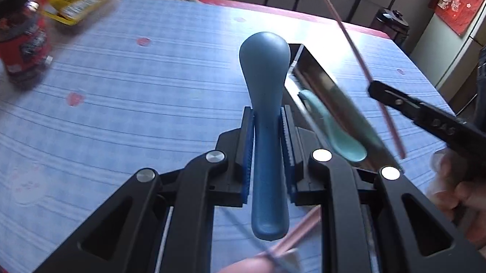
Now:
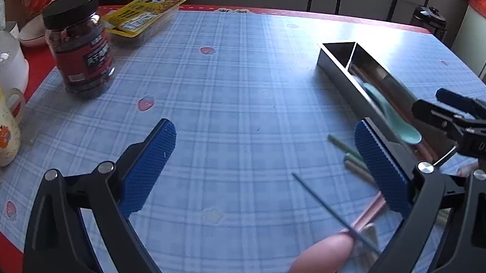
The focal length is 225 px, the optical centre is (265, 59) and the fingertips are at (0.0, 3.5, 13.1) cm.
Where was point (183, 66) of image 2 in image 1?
[117, 58]
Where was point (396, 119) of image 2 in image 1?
[338, 134]
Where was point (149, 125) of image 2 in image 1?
[77, 121]
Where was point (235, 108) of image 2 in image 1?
[161, 109]
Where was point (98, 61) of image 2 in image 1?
[33, 51]
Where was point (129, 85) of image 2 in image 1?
[63, 77]
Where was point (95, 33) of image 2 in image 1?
[32, 22]
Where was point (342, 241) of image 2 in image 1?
[259, 265]
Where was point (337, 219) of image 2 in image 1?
[253, 241]
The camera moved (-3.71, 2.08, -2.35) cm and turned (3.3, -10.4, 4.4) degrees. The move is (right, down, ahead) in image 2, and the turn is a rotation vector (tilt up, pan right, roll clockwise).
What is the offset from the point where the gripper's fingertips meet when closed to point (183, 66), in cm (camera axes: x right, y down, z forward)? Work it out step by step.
Same point in image 1: (117, 58)
Lens distortion: too large to triangulate
Depth ≈ 35.7 cm
Right of the camera ≈ -13.7 cm
Down from the camera ≈ 1.1 cm
Offset = (right, down, depth) - fingertips = (-13.7, 1.1, 35.7) - (0.0, 3.5, 13.1) = (-13.7, -2.4, 22.6) cm
If I closed now, would that point be between the fingertips? no
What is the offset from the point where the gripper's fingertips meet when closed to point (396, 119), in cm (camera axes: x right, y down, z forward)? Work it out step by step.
Same point in image 1: (338, 134)
Lens distortion: too large to triangulate
Depth ≈ 28.4 cm
Right of the camera ≈ 19.4 cm
Down from the camera ≈ 9.0 cm
Offset = (right, down, depth) - fingertips = (19.4, 9.0, 28.4) - (0.0, 3.5, 13.1) = (19.4, 5.5, 15.3) cm
If I closed now, would that point be between the fingertips? no
